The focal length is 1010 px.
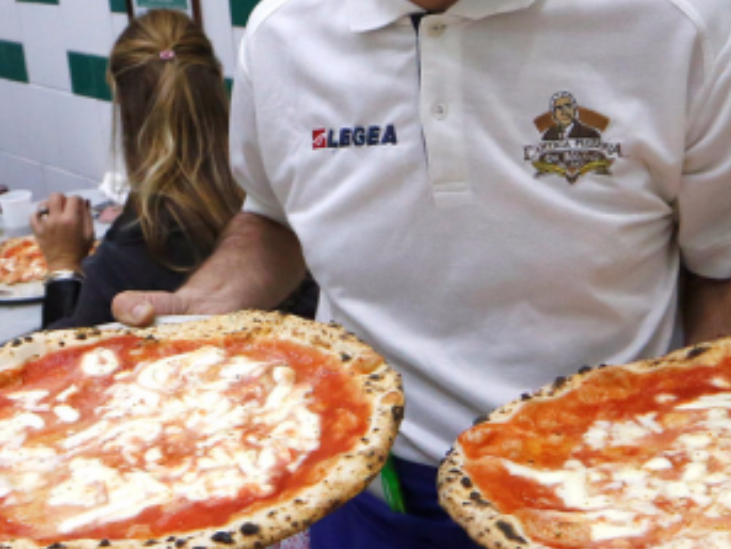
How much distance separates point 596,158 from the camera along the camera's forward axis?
1.15 m

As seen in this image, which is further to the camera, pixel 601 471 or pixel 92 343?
pixel 92 343

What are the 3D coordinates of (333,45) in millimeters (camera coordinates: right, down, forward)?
(-43, -289, 1244)

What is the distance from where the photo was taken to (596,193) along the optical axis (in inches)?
45.8

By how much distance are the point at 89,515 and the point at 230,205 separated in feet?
3.06

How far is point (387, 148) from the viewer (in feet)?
3.94

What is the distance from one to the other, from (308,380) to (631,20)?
0.55 m

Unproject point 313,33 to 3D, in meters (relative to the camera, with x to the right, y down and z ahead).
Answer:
(-0.07, -0.31, 1.27)

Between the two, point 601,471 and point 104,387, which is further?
point 104,387

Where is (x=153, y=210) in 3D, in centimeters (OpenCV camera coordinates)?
(-40, -12, 187)

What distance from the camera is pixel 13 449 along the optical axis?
3.99 feet

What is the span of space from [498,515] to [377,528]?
385mm

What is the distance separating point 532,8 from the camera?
1.13 meters

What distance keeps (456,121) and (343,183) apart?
172 mm

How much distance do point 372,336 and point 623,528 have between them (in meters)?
0.42

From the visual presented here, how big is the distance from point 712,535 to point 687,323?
0.41m

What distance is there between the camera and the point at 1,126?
3.20 metres

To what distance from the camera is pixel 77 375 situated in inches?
52.6

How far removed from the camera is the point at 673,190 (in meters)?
1.19

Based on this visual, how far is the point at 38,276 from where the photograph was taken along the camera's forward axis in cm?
235

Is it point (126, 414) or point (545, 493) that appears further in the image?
point (126, 414)
